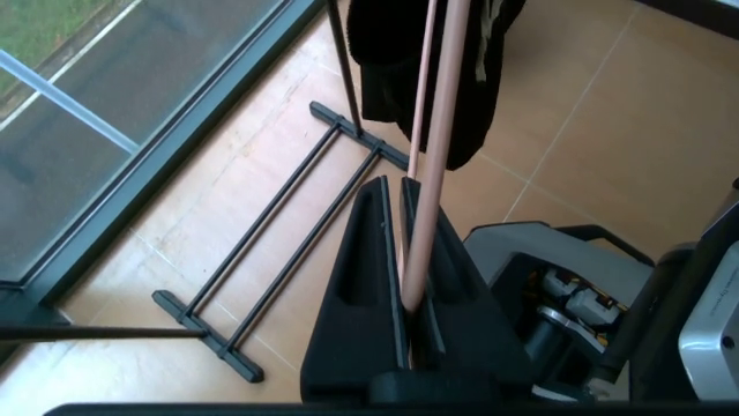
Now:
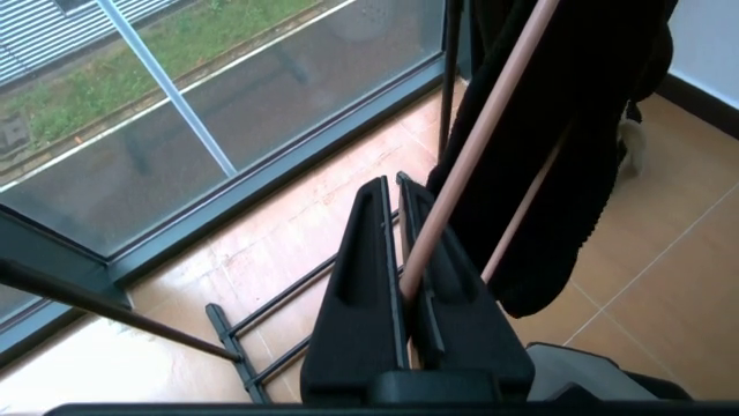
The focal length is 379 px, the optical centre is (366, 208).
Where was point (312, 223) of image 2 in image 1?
[237, 180]
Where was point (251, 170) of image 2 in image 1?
[153, 141]
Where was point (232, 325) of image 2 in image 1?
[187, 304]
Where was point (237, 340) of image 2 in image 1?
[196, 316]
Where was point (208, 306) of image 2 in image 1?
[154, 294]
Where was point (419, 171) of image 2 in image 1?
[332, 97]
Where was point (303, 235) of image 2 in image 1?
[231, 194]
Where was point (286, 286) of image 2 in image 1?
[230, 249]
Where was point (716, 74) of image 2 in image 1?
out of view
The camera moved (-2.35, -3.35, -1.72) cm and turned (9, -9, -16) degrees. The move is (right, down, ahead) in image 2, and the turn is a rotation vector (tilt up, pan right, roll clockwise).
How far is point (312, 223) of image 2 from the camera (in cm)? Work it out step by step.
Same point in image 1: (237, 180)
Lens distortion: small
Without the rotation = (237, 180) rotated by (-9, 9, 16) degrees = (304, 214)
Shift in y = 214 - 223 = -9 px, too small to triangulate
Depth by eye ≈ 130.0 cm
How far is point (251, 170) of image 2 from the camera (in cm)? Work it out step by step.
Same point in image 1: (153, 141)
Lens distortion: small
Without the rotation = (153, 141) rotated by (-9, 9, 16) degrees = (245, 160)
Shift in y = 160 - 170 = -10 px
Pixels from centre = 160 - 208 = -48 px
Depth = (focal length * move down - pixels from centre * move ahead) / shift = (379 * (-3.35) - (-48) * (-1.72)) / (-10) = (-1269.65 - 82.56) / (-10) = -1352.21 / (-10) = 135.2 cm
